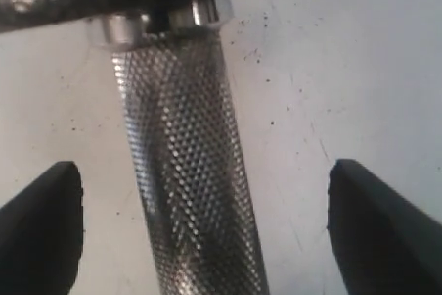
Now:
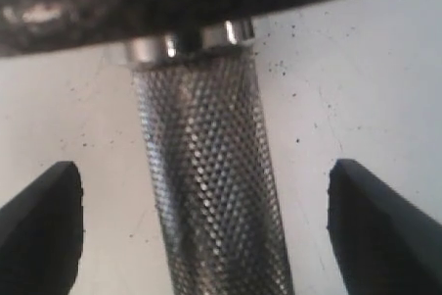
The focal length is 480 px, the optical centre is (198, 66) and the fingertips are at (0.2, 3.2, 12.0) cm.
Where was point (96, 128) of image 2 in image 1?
[84, 114]
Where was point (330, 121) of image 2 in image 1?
[301, 104]
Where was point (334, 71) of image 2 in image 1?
[305, 58]
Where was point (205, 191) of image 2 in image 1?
[177, 158]
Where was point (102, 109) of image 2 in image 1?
[89, 95]
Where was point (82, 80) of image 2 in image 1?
[70, 69]
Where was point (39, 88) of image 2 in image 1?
[31, 76]
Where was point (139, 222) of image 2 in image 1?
[125, 200]
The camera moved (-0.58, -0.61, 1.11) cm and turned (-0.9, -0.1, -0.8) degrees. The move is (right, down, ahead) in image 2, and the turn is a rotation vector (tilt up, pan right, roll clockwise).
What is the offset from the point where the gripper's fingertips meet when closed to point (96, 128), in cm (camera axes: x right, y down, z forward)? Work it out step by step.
Match in image 1: (84, 114)
Lens distortion: small
Corrected for the turn = (84, 114) rotated by (0.9, 0.1, 0.8) degrees = (84, 105)
Shift in y = 105 - 128 = -23 px
Pixels from centre = 105 - 66 = 39 px
Depth = (focal length × move down - pixels from centre × move ahead) / shift = (480 × (-0.61) - 39 × 1.11) / (-23) = (-292.8 - 43.29) / (-23) = -336.09 / (-23) = 14.6 cm
Right of the camera = (x - centre x) × depth / focal length = (96 - 198) × 14.6 / 480 = -3.1 cm
Down from the camera = (y - centre y) × depth / focal length = (128 - 66) × 14.6 / 480 = 1.9 cm
Offset = (right, down, depth) - fingertips = (-3.1, 1.9, 14.6) - (0.2, 3.2, 12.0) = (-3.3, -1.3, 2.6) cm
Would the fingertips close on that exact spot? no
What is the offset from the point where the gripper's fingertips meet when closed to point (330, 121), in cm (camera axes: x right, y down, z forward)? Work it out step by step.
Match in image 1: (301, 104)
Lens distortion: small
Corrected for the turn = (301, 104) rotated by (0.9, 0.1, 0.8) degrees = (301, 98)
Shift in x = 301 - 330 = -29 px
Pixels from centre = 301 - 198 = 103 px
Depth = (focal length × move right - pixels from centre × move ahead) / shift = (480 × (-0.58) - 103 × 1.11) / (-29) = (-278.4 - 114.33) / (-29) = -392.73 / (-29) = 13.5 cm
Right of the camera = (x - centre x) × depth / focal length = (330 - 198) × 13.5 / 480 = 3.7 cm
Down from the camera = (y - centre y) × depth / focal length = (121 - 66) × 13.5 / 480 = 1.5 cm
Offset = (right, down, depth) - fingertips = (3.7, 1.5, 13.5) - (0.2, 3.2, 12.0) = (3.5, -1.7, 1.5) cm
Would the fingertips close on that exact spot? no
